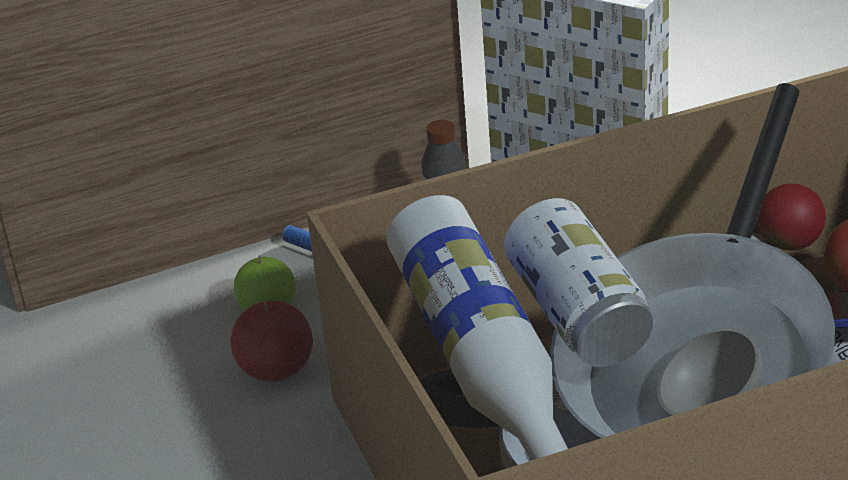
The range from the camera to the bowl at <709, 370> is 1.43 metres.
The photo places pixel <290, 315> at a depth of 1.64 metres.
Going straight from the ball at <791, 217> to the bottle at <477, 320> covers 0.42 metres.
